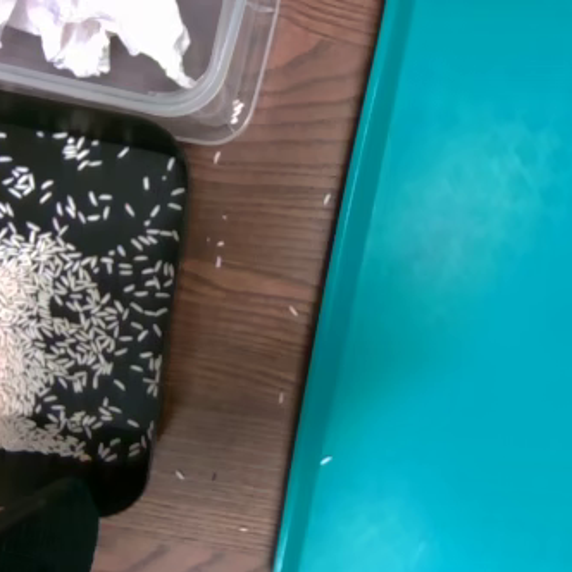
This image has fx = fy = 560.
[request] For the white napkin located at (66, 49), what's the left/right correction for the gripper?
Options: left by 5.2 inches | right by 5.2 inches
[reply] left by 5.2 inches
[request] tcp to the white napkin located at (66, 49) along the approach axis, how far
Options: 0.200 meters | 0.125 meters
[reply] 0.200 meters
